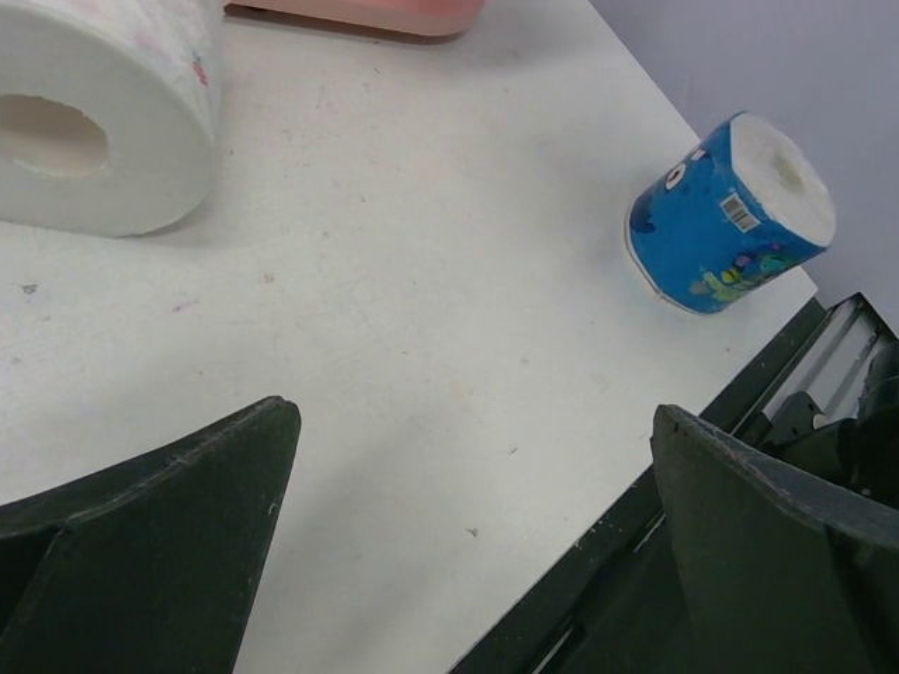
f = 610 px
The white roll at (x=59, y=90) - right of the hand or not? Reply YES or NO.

NO.

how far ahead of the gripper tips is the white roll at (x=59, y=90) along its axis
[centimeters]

10.6 centimeters from the fingertips.

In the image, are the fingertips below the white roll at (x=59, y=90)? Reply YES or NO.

YES.

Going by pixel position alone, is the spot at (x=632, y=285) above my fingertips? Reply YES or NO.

YES.

